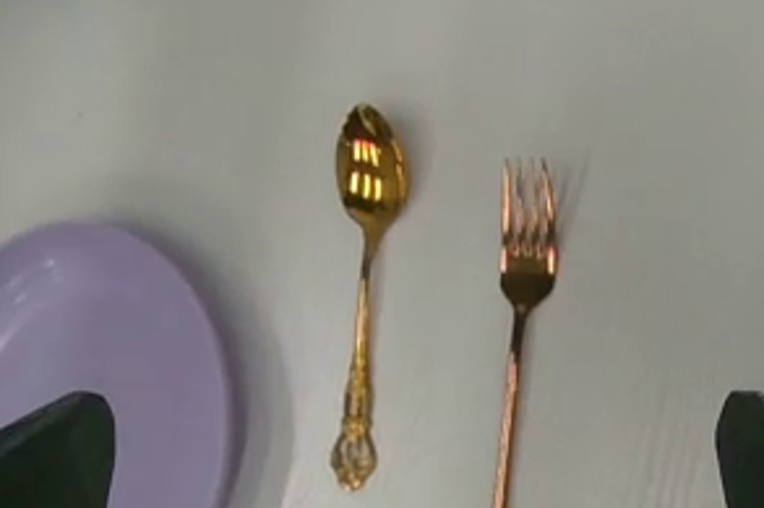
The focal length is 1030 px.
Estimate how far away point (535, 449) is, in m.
0.41
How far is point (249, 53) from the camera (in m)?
0.49
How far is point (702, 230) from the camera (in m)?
0.40
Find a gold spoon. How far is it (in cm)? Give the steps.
Pixel: (371, 168)
Edge pixels: (367, 481), (373, 111)
Apparent size = √((373 - 367)² + (481 - 111)²) = 370 px
True size ≈ 15.8 cm
Depth = focal length · true size / apparent size = 1030 · 15.8 / 370 = 44.0 cm
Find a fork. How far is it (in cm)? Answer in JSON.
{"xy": [528, 186], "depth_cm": 42.5}
